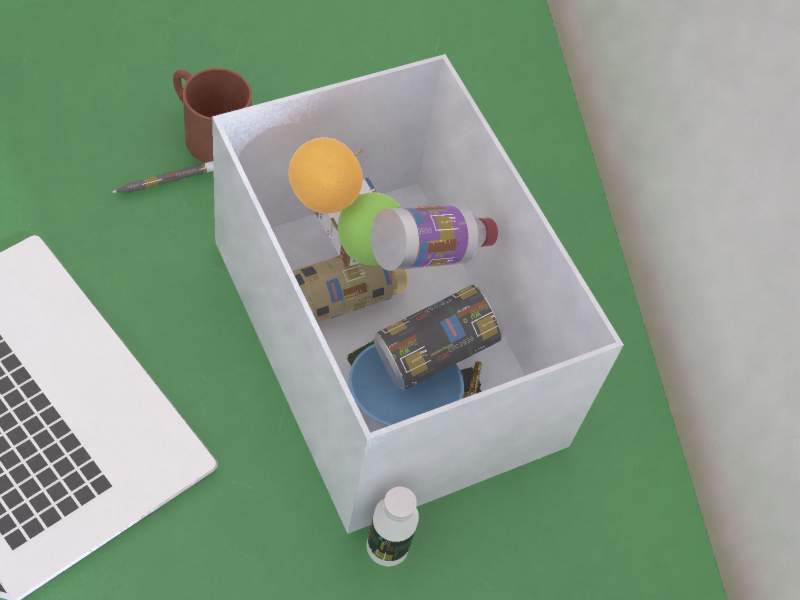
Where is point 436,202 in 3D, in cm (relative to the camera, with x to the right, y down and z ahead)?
(4.3, -11.4, 144.3)

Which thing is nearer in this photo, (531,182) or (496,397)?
(496,397)

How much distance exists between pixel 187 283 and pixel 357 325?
0.196 m

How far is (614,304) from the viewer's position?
4.671 feet

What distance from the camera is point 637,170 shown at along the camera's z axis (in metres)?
1.490

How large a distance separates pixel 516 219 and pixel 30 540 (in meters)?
0.574

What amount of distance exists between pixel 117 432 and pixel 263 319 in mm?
189

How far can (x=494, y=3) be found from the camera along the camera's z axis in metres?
1.662

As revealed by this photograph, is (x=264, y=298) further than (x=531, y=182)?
No

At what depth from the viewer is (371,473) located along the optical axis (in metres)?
1.126

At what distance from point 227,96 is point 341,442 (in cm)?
52.3

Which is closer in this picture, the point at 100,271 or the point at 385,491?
the point at 385,491

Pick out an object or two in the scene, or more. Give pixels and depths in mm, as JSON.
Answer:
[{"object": "mug", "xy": [208, 101], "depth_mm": 1478}, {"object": "bottle", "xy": [429, 236], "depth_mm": 1197}]

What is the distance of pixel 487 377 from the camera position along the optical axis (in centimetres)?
135.0

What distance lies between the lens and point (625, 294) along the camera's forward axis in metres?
1.433

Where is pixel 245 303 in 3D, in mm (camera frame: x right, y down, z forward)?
(-170, 4, 1356)

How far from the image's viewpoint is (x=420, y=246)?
1193 mm

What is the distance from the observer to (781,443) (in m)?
1.181
